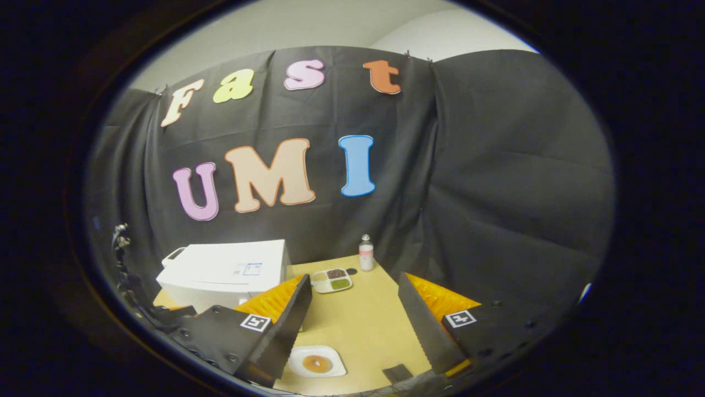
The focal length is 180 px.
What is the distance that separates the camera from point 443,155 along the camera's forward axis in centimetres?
71.3

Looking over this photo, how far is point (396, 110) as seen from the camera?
691mm

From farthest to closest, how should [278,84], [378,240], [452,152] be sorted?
1. [378,240]
2. [452,152]
3. [278,84]

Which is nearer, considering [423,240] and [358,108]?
[358,108]

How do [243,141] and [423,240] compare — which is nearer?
[243,141]

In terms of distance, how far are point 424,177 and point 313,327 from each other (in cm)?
84.8

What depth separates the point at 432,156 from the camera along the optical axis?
2.493 feet

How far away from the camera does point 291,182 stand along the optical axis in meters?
0.661

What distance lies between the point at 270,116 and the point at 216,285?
2.240 ft

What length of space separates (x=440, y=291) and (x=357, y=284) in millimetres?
605

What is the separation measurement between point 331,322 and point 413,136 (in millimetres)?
894

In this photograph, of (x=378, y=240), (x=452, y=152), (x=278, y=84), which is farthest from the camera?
(x=378, y=240)

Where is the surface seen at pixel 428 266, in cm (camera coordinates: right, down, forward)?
(45.9, 43.1, 91.4)

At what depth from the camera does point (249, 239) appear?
67.7 cm

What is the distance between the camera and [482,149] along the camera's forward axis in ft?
1.715

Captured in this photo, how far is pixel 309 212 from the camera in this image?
72.0 centimetres

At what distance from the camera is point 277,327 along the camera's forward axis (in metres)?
0.062

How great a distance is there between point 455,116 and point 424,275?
1012mm

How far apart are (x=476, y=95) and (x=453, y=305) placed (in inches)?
33.29

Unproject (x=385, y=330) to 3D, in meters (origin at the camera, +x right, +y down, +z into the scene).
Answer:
(0.100, 0.434, 0.387)

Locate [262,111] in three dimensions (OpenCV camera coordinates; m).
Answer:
(-0.361, -0.420, 0.550)

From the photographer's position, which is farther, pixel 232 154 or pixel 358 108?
pixel 358 108

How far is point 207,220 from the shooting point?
1.926ft
